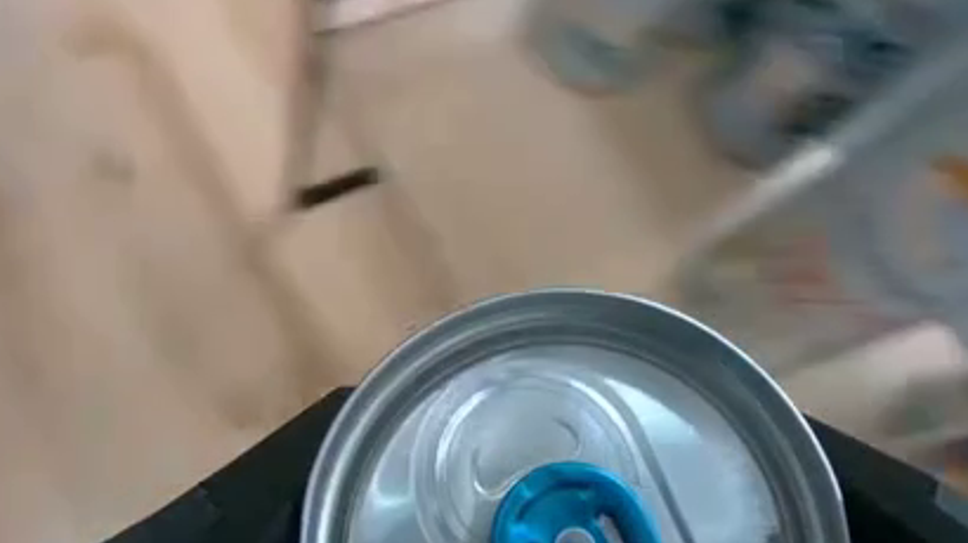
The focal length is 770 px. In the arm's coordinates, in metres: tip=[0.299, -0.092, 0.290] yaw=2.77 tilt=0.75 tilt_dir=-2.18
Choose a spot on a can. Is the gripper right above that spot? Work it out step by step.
Can: at (577, 513)
Going straight down, the gripper lands at: (561, 425)
Error right in the picture ≈ -0.009 m (measured parallel to the ground, though from here the point appears right of the landing spot)
Error up in the picture ≈ -0.015 m
Picture right, in the arm's axes = (cos(yaw), sin(yaw)) = (cos(2.77), sin(2.77)) = (-0.932, 0.363)
Picture up, in the arm's axes = (-sin(yaw), cos(yaw)) = (-0.363, -0.932)
Move = error right * picture right + error up * picture up = -0.009 * (-0.932, 0.363) + (-0.015) * (-0.363, -0.932) = (0.014, 0.011) m
Goal = tip + move = (0.299, -0.092) + (0.014, 0.011) = (0.313, -0.081) m
Distance to move = sqrt(0.014^2 + 0.011^2) = 0.018 m
Lined up (within 0.02 m)? 0.018 < 0.02, so yes
